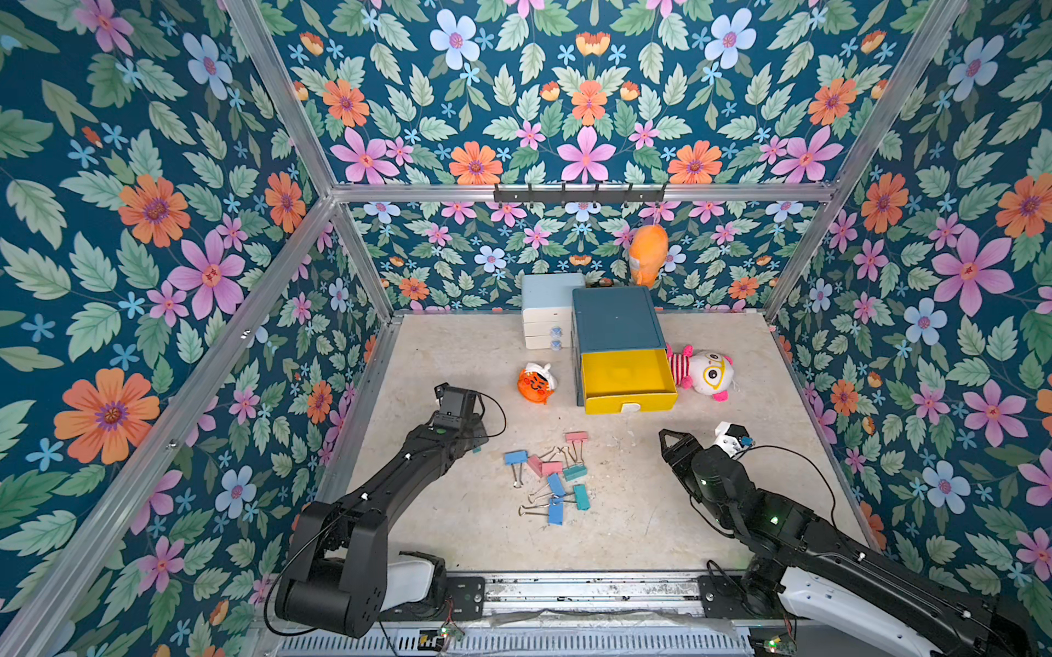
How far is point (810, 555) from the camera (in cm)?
51.7
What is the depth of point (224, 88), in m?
0.680
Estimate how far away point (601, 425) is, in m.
0.991
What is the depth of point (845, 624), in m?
0.563
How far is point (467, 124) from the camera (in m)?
0.845
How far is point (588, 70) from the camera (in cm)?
76.9
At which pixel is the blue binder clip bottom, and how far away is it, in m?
(556, 506), 0.845 m
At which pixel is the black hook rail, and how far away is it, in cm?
(629, 194), 94.1 cm
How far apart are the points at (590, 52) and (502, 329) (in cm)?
69.9
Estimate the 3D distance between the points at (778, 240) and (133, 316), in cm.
130.2
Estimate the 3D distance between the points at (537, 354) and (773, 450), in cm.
62.4
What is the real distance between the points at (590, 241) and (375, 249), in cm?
58.5
